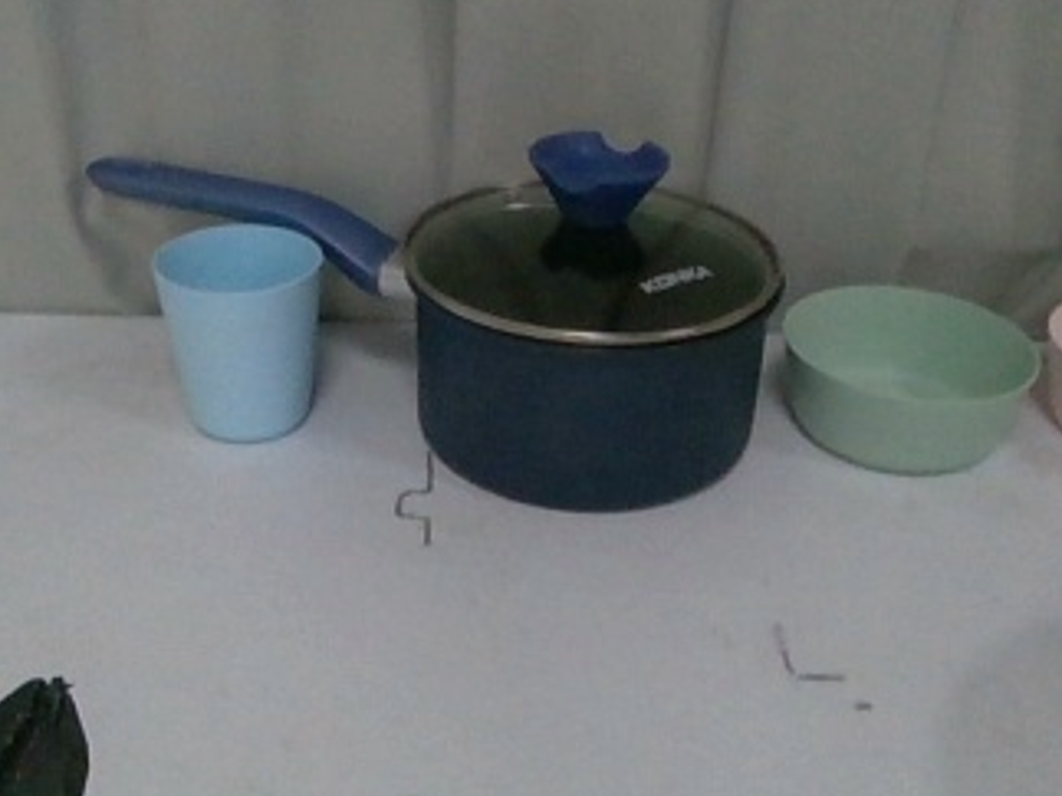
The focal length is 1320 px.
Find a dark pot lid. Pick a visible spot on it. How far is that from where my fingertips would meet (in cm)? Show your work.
Where the fingertips would meet: pixel (583, 693), depth ≈ 10.2 cm
Dark pot lid: pixel (494, 258), depth ≈ 57.7 cm
Ahead = object depth − fingertip depth = 57.7 − 10.2 = 47.5 cm
Right of the fingertips ≈ 0.3 cm
Down from the fingertips ≈ -9.1 cm
Straight-line distance = √(ahead² + right² + down²) = √(47.5² + 0.3² + (-9.1)²) = 48.4 cm
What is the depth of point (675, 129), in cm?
64.5
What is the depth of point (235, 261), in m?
0.638
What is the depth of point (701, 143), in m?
0.649
